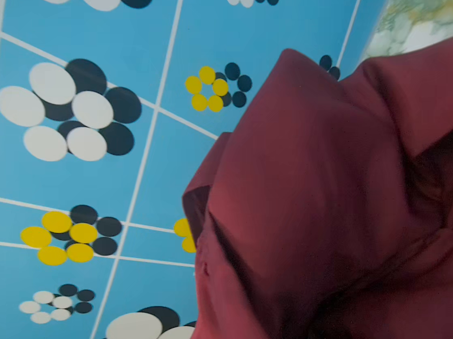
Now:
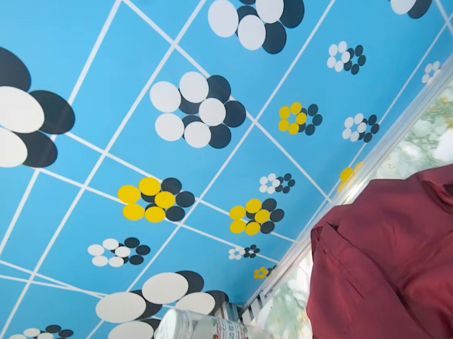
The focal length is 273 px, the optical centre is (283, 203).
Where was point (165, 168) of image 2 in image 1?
[66, 196]
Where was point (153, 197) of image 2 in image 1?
[67, 233]
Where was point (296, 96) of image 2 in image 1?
[200, 58]
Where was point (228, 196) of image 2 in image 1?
[162, 210]
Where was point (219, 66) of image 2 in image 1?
[74, 46]
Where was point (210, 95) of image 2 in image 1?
[80, 88]
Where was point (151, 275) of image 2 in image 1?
[110, 320]
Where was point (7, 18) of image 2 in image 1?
out of view
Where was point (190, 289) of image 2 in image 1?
[166, 326]
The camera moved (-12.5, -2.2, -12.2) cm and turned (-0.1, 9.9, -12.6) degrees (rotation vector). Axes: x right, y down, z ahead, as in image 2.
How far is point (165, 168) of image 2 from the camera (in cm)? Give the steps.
Same point in image 1: (66, 196)
Lens distortion: small
Corrected for the turn = (66, 196) rotated by (0.1, -9.9, 12.6) degrees = (-15, 133)
Shift in x = -15 - 165 = -180 px
Pixels from centre = -15 - 283 = -298 px
Depth = (focal length · move right - pixels from centre · move ahead) / shift = (273 · (-12.5) - (-298) · (-12.2)) / (-180) = (-3412.5 - 3635.6) / (-180) = -7048.1 / (-180) = 39.2 cm
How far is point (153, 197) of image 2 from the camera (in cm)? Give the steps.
Same point in image 1: (67, 233)
Lens distortion: small
Corrected for the turn = (67, 233) rotated by (0.1, -9.9, 12.6) degrees = (-24, 176)
Shift in x = -24 - 153 = -177 px
Pixels from centre = -24 - 283 = -307 px
Depth = (focal length · move right - pixels from centre · move ahead) / shift = (273 · (-12.5) - (-307) · (-12.2)) / (-177) = (-3412.5 - 3745.4) / (-177) = -7157.9 / (-177) = 40.4 cm
